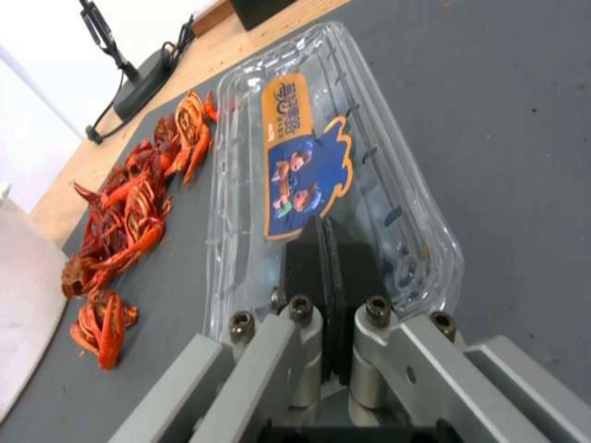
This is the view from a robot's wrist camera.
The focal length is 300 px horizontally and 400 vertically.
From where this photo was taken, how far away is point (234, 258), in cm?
20.6cm.
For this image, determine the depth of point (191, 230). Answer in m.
0.260m or so.
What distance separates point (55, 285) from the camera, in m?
The depth is 0.304m.
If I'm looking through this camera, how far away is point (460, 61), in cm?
Maybe 19.3cm.
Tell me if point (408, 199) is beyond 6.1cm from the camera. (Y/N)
Y
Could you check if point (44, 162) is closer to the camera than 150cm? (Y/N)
Y
